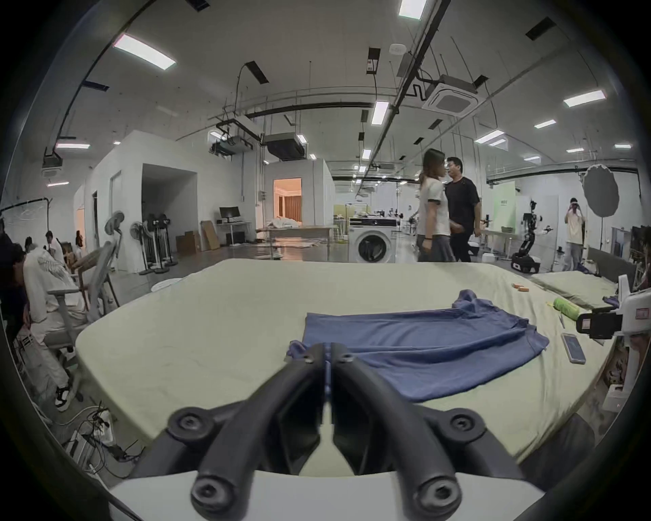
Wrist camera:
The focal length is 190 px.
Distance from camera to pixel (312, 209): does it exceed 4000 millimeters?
Yes
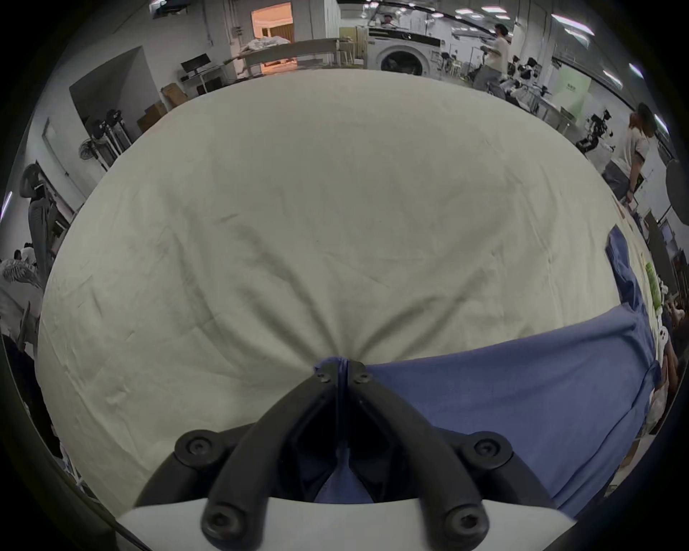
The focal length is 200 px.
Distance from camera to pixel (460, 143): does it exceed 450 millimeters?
No
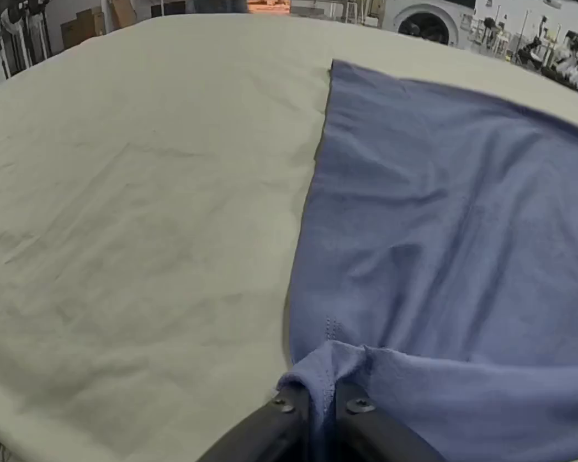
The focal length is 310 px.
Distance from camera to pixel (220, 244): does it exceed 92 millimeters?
Yes
